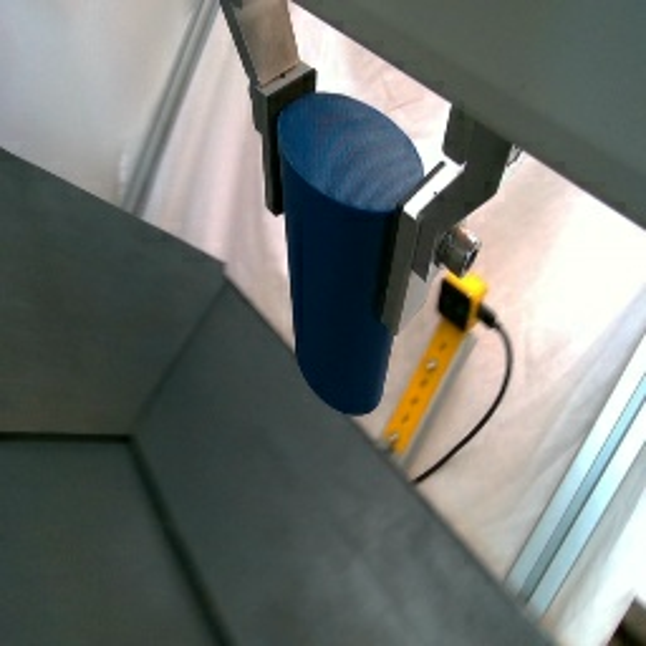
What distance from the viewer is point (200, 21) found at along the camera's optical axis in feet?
2.916

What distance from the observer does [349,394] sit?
0.171m

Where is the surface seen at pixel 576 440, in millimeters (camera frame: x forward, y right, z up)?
(417, 278, -92)

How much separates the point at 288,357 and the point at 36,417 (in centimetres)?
27.3

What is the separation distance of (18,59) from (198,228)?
1.399 feet

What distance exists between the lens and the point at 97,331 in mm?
434

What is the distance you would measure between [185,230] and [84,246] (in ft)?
1.283

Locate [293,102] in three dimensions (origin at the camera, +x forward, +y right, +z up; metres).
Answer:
(0.132, -0.007, 0.056)

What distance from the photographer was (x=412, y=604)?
0.342 meters

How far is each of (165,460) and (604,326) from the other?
488mm

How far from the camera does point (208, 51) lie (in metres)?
0.878

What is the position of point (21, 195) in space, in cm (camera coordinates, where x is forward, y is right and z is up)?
(38.9, -29.3, 9.7)

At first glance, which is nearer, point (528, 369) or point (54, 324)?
point (54, 324)

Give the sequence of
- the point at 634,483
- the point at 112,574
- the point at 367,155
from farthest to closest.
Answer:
the point at 634,483, the point at 112,574, the point at 367,155

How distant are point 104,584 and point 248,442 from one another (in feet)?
0.551

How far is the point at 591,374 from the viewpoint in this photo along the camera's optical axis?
0.420 metres

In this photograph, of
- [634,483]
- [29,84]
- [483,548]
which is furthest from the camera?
[29,84]

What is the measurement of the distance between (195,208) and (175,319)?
345mm

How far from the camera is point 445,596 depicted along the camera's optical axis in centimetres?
34.5

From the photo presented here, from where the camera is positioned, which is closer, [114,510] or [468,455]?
[114,510]

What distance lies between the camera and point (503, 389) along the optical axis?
0.427m

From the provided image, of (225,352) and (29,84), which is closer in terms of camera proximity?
(225,352)

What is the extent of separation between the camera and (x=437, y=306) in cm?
45.3
